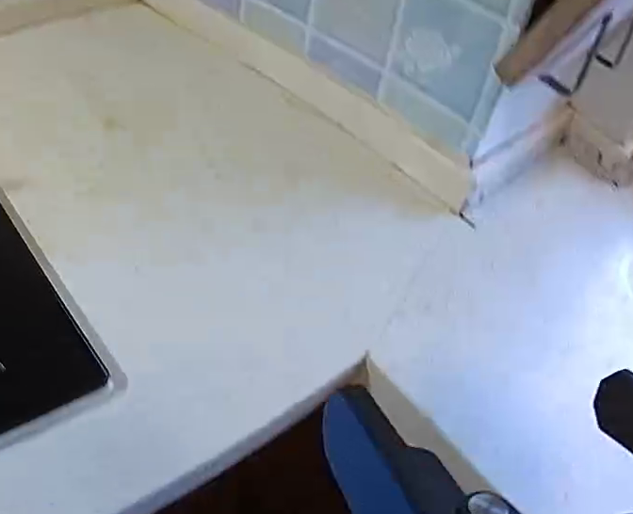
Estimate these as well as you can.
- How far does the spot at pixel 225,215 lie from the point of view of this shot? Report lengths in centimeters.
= 47.0
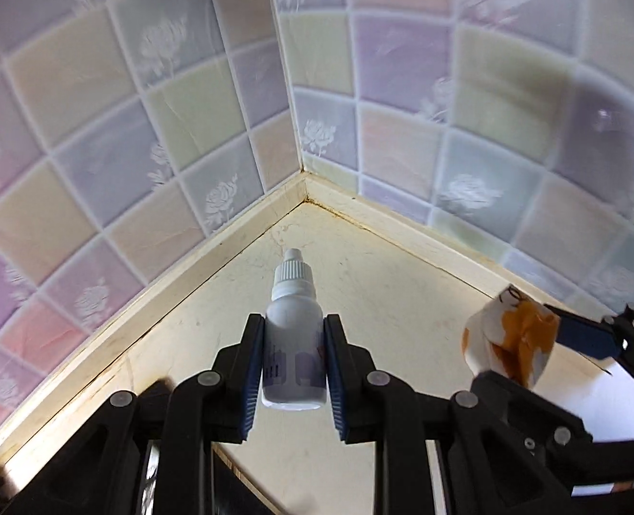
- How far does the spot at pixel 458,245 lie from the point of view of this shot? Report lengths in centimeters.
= 29.3
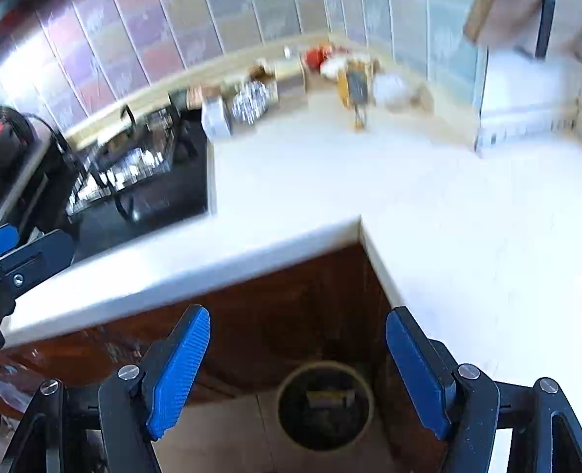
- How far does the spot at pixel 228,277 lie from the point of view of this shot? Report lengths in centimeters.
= 33.3
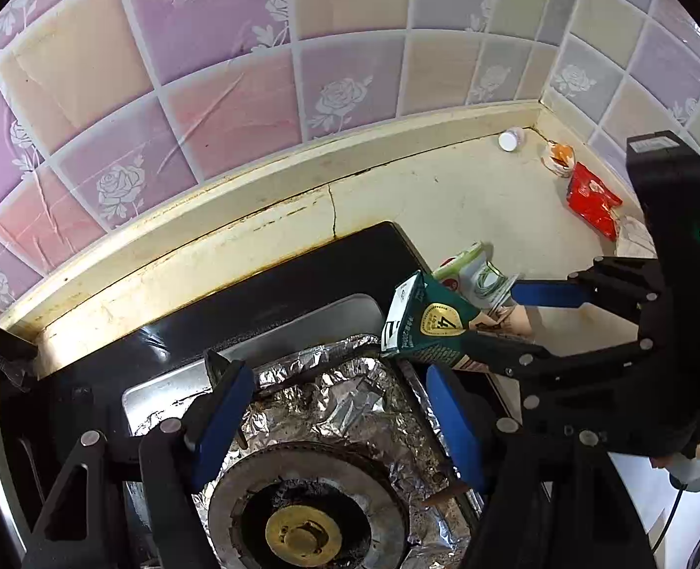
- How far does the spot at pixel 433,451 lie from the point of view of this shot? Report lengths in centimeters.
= 17.5
